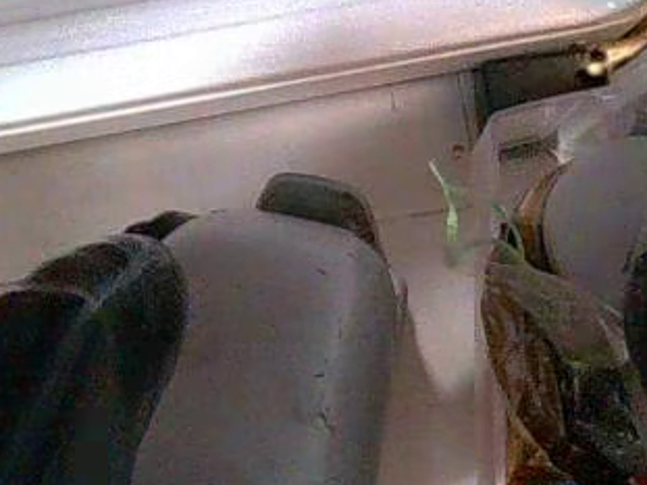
<question>Is the spot at pixel <59, 352> nearer to the camera than the spot at pixel <448, 121>, or the other way round?</question>
<answer>spot at pixel <59, 352></answer>
<question>Compute the norm of the vector from the spot at pixel <63, 448> to the spot at pixel <464, 152>. Measure in centimeters.</question>
<answer>53.0</answer>
<question>distance the spot at pixel <59, 352> and the spot at pixel <448, 121>
Measure in centimeters.</question>
<answer>52.5</answer>
<question>Compute the depth of the spot at pixel <119, 438> in camera coordinates. Measure in centimeters.</question>
<answer>8.5</answer>
<question>Kindly provide the distance between the spot at pixel <398, 155> and the spot at pixel <119, 438>. Measure in centimeters.</question>
<answer>50.9</answer>
<question>Please tell me the depth of the spot at pixel <398, 155> as seen from the camera. Measure in centimeters.</question>
<answer>58.3</answer>
<question>The spot at pixel <464, 152> or the spot at pixel <63, 448>: which one is nearer the camera?</question>
<answer>spot at pixel <63, 448></answer>
